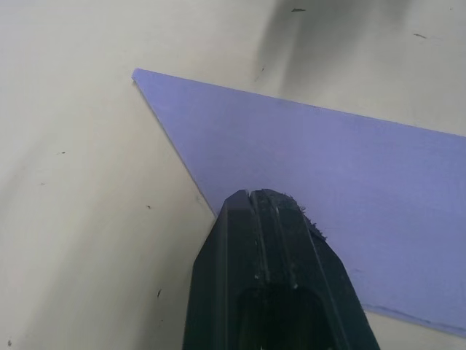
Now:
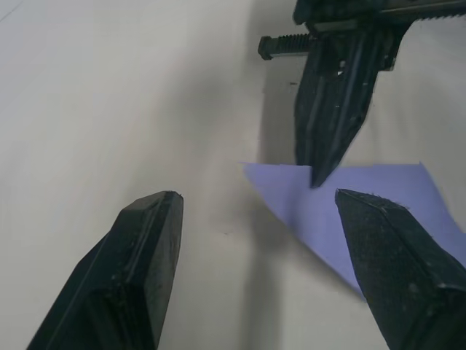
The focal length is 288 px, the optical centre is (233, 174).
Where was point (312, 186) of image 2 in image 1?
moved
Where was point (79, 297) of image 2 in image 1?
on the gripper
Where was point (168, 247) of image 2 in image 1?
on the gripper
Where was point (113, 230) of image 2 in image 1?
on the gripper
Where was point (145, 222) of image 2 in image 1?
on the gripper
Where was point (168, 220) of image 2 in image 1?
on the gripper
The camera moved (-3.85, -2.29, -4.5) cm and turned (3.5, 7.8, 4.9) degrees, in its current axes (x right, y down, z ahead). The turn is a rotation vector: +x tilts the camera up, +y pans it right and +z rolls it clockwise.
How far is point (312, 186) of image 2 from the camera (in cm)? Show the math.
In image 1: it moved, so can't triangulate
Depth by eye ≈ 13.1 cm
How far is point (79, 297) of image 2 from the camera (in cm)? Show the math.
In image 1: it moves with the camera, so can't triangulate
Depth by eye ≈ 5.5 cm
